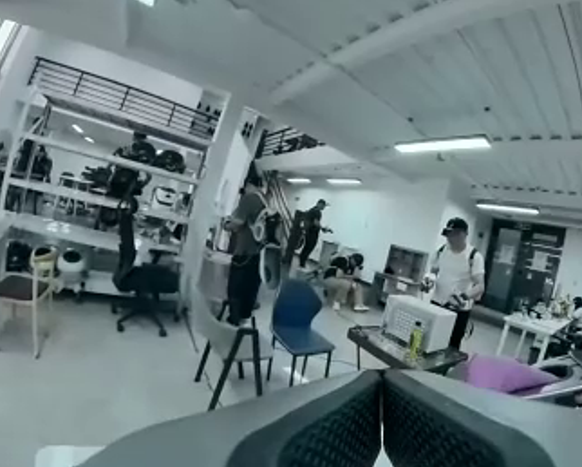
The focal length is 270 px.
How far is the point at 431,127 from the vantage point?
334.5cm

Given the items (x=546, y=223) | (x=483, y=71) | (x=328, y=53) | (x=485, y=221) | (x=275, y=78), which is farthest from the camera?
(x=485, y=221)

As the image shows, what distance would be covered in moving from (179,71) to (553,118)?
14.956ft

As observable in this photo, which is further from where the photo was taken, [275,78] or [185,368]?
[275,78]

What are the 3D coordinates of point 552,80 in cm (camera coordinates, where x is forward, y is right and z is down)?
(147.7, 213.7, -140.7)

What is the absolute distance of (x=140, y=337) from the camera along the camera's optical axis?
8.122 ft

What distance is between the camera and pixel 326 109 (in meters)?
3.97

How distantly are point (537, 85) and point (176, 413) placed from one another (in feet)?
12.75

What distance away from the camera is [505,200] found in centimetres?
431.5

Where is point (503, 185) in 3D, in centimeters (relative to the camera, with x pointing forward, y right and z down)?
(423.8, 408.1, -100.9)

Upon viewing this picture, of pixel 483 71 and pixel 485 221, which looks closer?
pixel 483 71

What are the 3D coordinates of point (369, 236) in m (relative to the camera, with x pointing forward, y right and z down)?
(5.758, 1.683, 0.055)

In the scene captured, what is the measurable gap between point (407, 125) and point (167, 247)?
11.580 feet

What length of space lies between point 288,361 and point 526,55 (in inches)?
137.81

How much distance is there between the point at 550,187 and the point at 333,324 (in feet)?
14.93

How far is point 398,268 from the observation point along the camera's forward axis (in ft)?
17.18

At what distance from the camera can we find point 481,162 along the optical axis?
3667 millimetres

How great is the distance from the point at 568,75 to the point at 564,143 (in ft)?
4.15

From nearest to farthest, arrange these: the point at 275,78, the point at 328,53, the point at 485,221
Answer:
the point at 328,53 < the point at 275,78 < the point at 485,221

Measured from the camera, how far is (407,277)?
5.07 meters

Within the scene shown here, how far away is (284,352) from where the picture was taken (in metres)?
2.78

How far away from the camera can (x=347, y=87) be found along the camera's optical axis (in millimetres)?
3142

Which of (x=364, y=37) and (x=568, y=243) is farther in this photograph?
(x=568, y=243)
